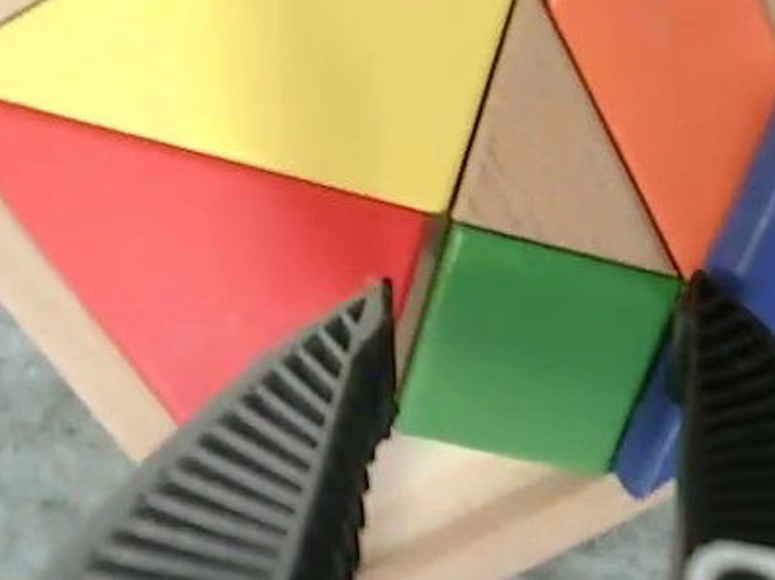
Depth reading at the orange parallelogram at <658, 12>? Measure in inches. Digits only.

4.3

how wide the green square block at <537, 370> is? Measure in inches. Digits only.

1.3

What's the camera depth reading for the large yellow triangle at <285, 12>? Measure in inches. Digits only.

4.2

